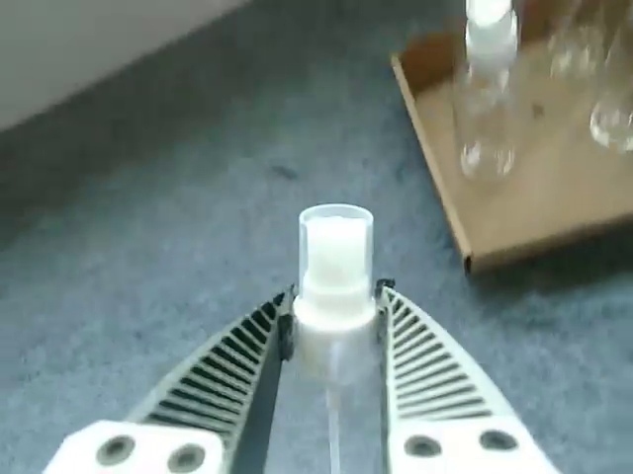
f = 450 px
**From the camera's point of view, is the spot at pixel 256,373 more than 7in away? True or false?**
false

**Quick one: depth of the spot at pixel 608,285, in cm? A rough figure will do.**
That's 27cm.

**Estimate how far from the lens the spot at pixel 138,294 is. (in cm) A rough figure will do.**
It's about 39cm away.

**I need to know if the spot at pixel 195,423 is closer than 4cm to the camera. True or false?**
false

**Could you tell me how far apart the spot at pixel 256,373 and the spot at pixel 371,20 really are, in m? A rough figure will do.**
I get 0.36m.

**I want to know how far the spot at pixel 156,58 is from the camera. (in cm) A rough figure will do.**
It's 46cm away.

